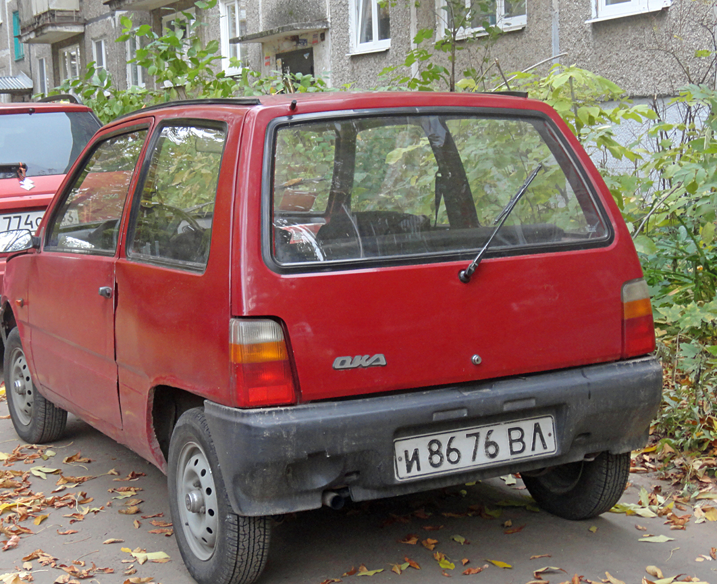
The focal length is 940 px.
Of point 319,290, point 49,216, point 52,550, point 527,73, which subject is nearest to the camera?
point 319,290

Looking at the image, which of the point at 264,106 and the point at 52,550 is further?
the point at 52,550

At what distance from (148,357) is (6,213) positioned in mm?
3874

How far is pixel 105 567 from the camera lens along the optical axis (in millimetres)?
3709

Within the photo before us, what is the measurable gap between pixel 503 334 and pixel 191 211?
1.23 meters

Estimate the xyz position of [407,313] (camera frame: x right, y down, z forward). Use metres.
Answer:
(0.16, 0.07, 3.16)

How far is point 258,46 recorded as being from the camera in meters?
21.4

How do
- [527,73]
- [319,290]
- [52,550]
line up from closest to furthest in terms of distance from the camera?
[319,290], [52,550], [527,73]

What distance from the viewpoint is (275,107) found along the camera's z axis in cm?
327

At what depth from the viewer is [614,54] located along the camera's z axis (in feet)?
39.0

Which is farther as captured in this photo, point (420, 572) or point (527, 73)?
point (527, 73)

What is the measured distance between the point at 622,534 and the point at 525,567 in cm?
56

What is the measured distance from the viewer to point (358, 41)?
58.6 feet

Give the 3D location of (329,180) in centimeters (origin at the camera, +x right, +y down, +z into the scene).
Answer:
(-10, -39, 328)

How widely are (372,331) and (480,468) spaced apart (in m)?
0.64

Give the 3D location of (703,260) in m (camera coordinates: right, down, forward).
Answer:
(2.06, -0.19, 5.65)

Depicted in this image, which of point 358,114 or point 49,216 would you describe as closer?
point 358,114

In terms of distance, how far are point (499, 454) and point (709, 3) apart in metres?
8.48

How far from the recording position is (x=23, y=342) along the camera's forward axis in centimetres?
530

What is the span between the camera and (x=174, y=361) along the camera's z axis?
3420 mm

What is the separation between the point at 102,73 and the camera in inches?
412

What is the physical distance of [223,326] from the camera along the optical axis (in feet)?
10.1

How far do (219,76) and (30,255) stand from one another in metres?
4.63
